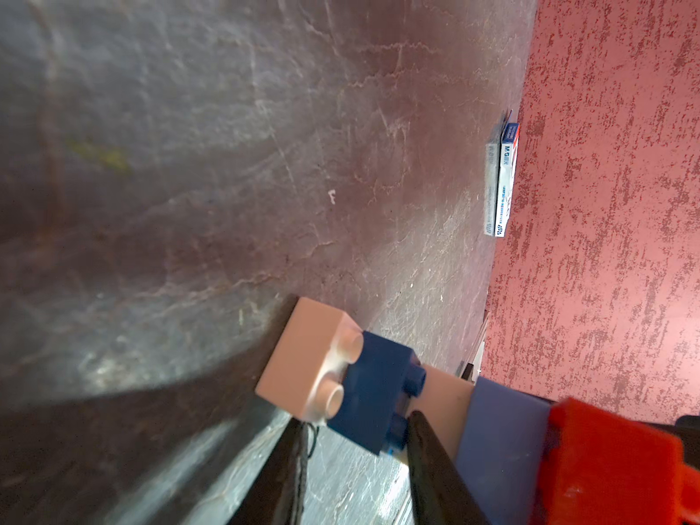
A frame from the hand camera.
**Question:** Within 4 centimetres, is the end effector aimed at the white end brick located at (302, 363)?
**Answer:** yes

